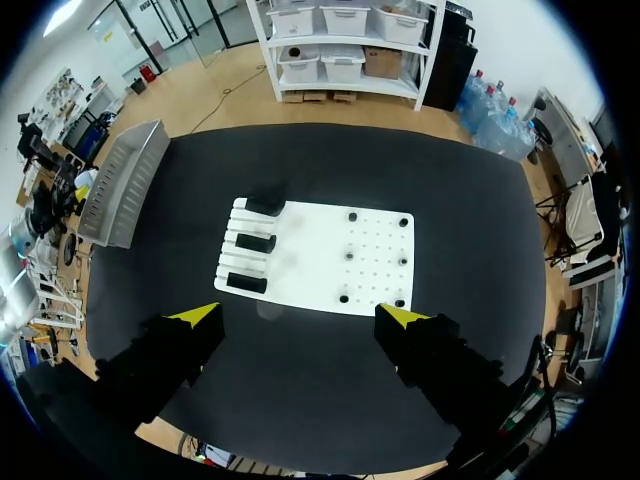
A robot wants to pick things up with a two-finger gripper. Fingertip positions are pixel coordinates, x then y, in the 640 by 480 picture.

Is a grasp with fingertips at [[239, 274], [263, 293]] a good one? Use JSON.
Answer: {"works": false, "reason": "too_narrow"}

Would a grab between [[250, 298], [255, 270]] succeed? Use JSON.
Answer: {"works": true}

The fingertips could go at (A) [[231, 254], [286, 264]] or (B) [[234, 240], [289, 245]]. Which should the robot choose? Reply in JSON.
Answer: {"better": "B", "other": "slips"}

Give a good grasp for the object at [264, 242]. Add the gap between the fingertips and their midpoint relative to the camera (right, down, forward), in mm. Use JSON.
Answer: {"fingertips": [[257, 259], [262, 232]], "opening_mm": 42, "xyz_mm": [-70, 18, 307]}

